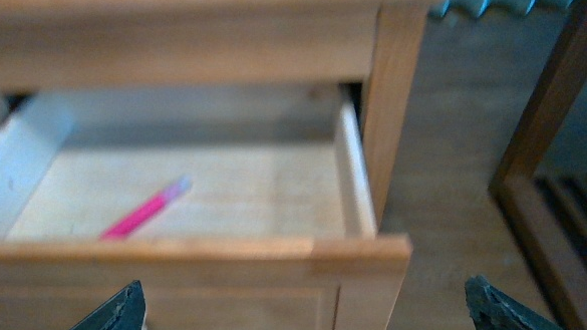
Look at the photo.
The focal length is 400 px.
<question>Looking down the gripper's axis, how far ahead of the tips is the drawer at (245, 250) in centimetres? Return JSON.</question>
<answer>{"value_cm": 11.3}</answer>
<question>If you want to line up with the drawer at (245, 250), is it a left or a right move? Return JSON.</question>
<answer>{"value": "left"}</answer>
